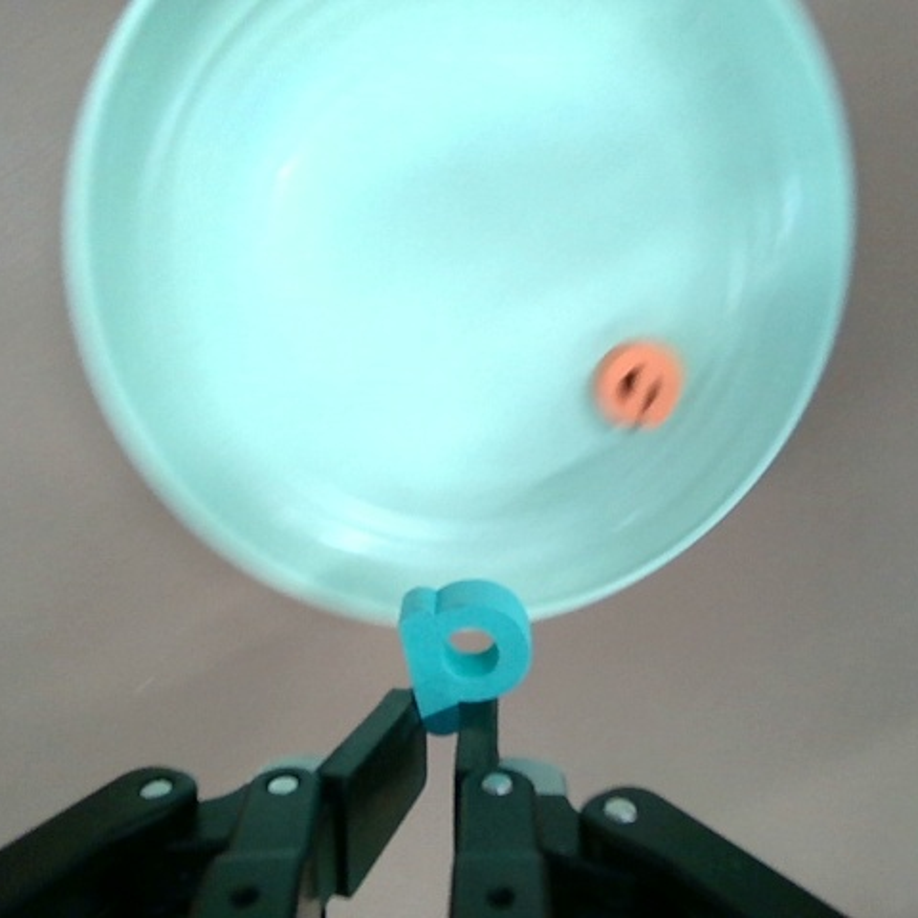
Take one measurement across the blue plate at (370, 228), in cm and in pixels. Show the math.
Actual span ≈ 19.7 cm
Edge pixels: (73, 311), (840, 311)
Span in pixels = 840 - 73 = 767 px
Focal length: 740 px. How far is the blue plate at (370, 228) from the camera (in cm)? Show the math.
Distance from the camera = focal length · actual span / span in pixels = 740 · 19.7 / 767 = 19.0 cm
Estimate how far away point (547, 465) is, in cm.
22.8
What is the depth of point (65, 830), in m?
0.100
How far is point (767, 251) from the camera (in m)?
0.204
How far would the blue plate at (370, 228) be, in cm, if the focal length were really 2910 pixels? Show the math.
Distance from the camera = focal length · actual span / span in pixels = 2910 · 19.7 / 767 = 74.7 cm
